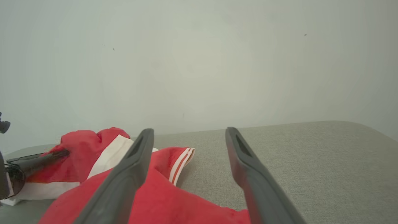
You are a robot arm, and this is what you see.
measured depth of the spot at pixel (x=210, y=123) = 0.64 meters.
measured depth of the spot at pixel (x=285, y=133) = 0.42 meters.
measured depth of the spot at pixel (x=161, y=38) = 0.56 meters.
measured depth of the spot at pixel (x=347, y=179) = 0.26 meters.
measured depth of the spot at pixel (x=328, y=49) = 0.53 meters.
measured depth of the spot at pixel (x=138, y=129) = 0.67 meters.
